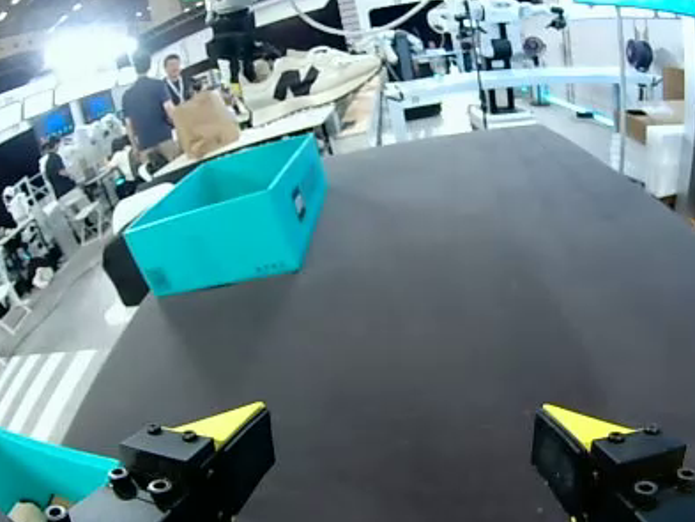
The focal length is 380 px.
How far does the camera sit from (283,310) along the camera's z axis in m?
0.507

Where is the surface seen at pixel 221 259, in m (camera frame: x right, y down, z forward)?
(-0.204, -0.003, 0.583)

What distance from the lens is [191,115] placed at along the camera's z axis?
6.687 feet

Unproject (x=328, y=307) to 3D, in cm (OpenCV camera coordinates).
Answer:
(-2.6, 6.0, 48.9)

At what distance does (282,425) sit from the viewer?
344mm

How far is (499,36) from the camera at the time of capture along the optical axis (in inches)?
102.33

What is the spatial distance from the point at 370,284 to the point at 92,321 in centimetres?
286.3

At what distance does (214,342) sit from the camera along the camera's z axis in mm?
485

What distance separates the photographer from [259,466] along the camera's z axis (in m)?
0.100

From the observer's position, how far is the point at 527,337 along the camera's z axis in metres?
0.354

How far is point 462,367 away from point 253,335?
27.1cm

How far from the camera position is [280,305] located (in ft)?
1.711

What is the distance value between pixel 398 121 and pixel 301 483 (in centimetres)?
215.5

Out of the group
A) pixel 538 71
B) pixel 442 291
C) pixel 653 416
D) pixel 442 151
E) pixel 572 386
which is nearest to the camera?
pixel 653 416

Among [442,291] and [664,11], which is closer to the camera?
[442,291]

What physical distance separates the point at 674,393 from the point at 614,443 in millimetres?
301

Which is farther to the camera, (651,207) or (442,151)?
(442,151)

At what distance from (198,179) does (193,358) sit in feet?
1.708

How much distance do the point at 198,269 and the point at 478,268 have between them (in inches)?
17.41

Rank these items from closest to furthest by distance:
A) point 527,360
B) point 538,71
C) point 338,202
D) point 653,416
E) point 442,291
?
point 653,416 < point 527,360 < point 442,291 < point 338,202 < point 538,71

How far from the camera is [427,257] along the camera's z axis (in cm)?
53.1

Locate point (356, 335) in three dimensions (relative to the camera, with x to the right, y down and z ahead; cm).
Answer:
(0.9, 8.6, 42.9)

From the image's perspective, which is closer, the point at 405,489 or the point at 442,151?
the point at 405,489
